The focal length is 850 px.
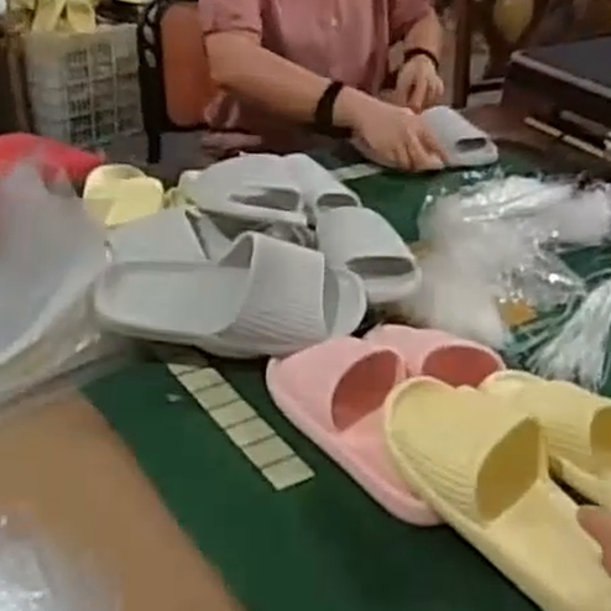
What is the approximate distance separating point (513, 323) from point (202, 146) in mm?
1000

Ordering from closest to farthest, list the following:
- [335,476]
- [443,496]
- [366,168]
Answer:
[443,496]
[335,476]
[366,168]

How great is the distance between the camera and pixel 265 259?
0.831 m

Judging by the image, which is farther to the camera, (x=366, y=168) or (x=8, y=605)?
(x=366, y=168)

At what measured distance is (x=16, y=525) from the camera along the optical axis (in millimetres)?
679

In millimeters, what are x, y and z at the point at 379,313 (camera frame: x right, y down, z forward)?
(86, 9, 987)

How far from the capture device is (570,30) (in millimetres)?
2129

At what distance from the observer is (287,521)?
0.683 m

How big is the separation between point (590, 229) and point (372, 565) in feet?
2.418

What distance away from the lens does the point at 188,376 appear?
2.809 feet

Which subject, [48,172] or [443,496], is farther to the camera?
[48,172]

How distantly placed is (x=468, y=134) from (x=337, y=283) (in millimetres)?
648

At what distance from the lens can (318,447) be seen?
0.770 meters

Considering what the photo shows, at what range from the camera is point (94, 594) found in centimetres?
60.9

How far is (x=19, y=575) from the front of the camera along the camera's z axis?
2.056 ft

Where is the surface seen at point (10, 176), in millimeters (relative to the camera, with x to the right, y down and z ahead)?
(-384, -169, 1110)

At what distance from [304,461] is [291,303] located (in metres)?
0.160

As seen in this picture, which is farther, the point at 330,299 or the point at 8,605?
the point at 330,299

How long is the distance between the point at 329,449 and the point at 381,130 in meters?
0.696

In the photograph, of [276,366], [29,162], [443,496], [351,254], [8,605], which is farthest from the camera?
[29,162]

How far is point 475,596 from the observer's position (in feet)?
2.101

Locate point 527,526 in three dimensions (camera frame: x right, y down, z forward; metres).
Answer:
(0.170, 0.169, 0.648)

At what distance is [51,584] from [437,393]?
352 mm
